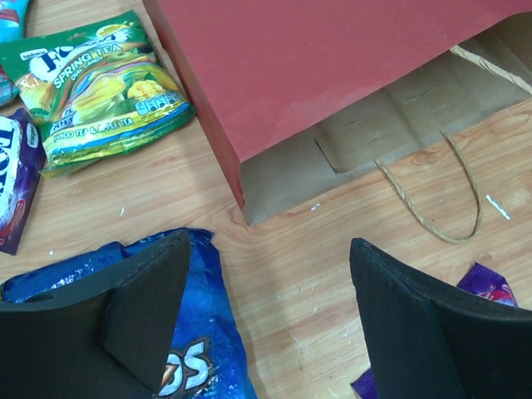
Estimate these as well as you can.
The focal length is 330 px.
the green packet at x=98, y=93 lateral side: Left.
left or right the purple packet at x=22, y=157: Left.
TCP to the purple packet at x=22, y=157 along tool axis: 11.7cm.
